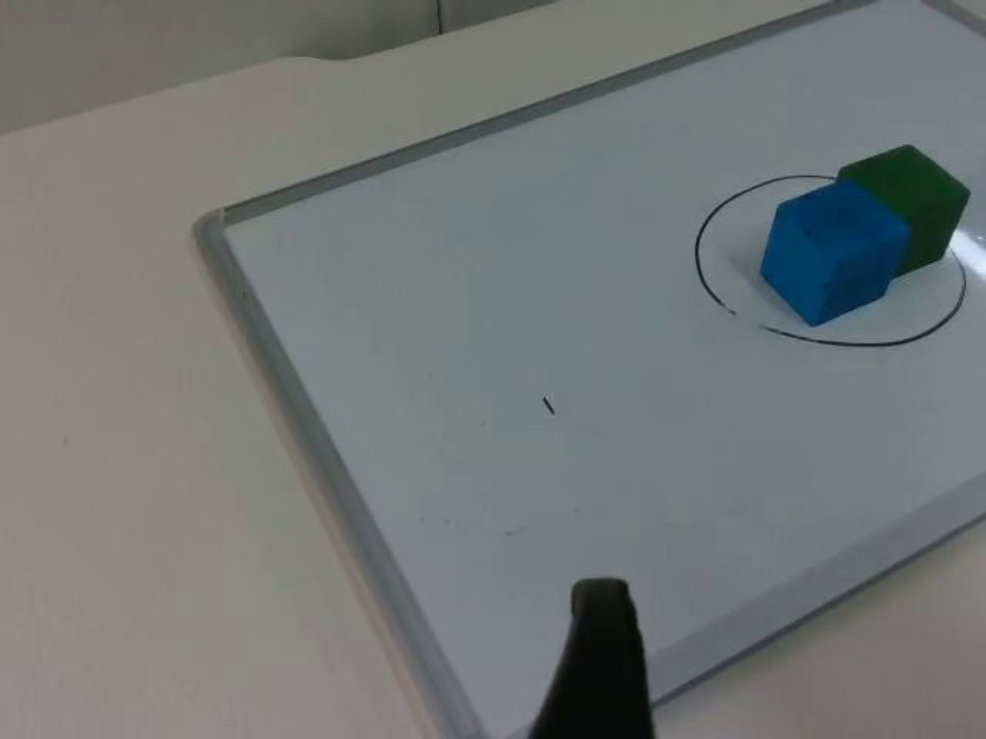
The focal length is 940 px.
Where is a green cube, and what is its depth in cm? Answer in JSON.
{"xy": [902, 177], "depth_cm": 51.4}
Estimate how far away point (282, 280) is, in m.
0.558
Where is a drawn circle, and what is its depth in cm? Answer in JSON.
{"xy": [918, 304], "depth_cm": 52.3}
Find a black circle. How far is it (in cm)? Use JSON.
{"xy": [772, 330], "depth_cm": 51.6}
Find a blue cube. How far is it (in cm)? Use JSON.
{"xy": [837, 245], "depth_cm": 48.3}
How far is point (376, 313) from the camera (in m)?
0.537
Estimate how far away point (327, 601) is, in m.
0.420
